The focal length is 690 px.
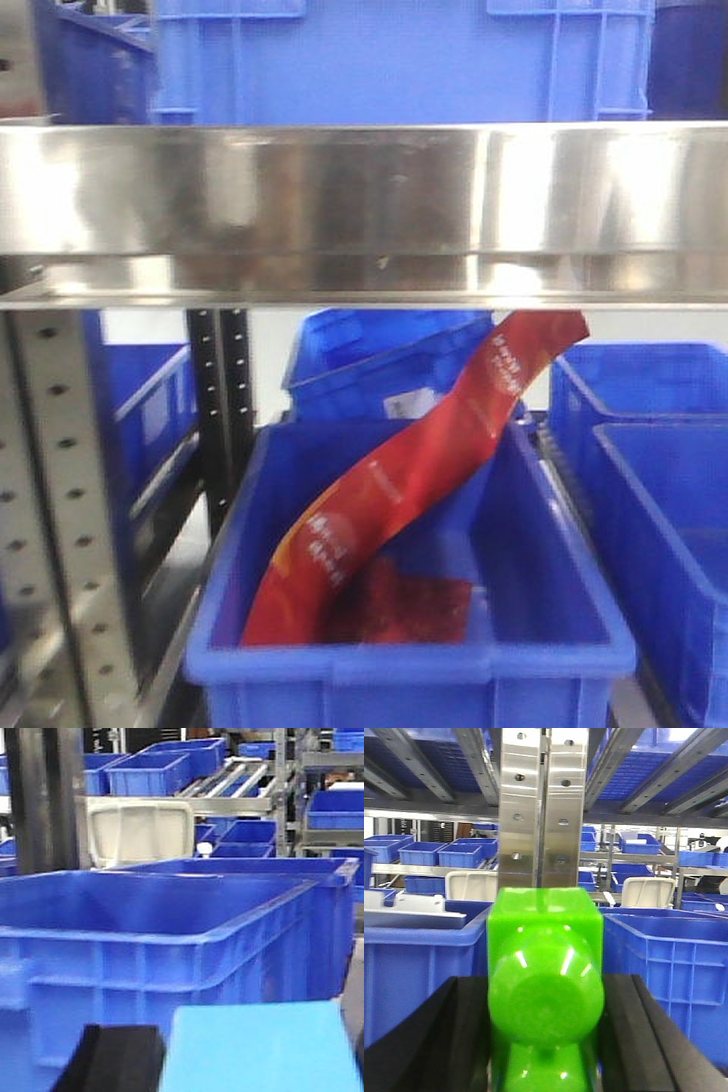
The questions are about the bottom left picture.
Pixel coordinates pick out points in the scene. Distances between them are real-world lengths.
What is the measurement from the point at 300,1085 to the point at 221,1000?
1.079ft

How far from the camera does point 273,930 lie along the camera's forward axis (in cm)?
52.8

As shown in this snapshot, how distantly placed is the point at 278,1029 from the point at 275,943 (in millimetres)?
456

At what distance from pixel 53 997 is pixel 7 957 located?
0.138 ft

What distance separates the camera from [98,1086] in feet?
0.314

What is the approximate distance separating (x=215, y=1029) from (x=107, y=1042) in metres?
0.016

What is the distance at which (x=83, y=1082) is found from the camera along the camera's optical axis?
0.097m

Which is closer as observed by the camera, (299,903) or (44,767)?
(299,903)

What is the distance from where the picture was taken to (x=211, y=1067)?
98mm

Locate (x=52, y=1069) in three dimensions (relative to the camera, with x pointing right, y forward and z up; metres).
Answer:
(-0.073, 0.407, -0.090)

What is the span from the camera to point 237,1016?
0.366 feet

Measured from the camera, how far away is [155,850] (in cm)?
231.7

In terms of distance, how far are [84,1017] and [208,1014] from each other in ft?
0.969

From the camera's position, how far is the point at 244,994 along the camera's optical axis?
1.528ft

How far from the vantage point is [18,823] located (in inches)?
38.10

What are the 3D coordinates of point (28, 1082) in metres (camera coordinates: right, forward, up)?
(-0.088, 0.421, -0.101)

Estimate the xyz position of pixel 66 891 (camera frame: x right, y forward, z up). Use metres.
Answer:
(-0.152, 0.937, 0.024)

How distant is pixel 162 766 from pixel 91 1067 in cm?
292.0

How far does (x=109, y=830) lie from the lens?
2.322 meters
